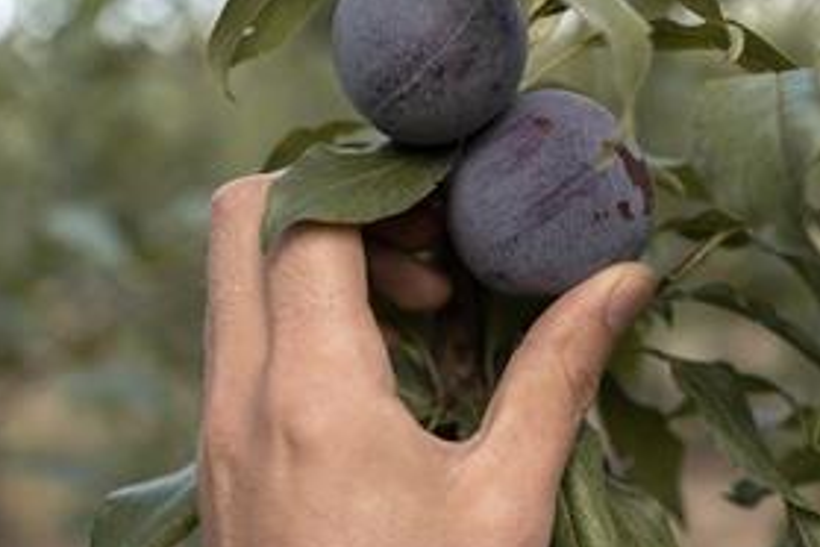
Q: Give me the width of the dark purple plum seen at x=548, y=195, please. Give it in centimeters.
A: 5.0 centimeters
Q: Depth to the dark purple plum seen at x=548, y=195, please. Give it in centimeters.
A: 61.3 centimeters
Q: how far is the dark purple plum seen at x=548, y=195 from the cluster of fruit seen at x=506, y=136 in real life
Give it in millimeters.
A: 19 millimeters
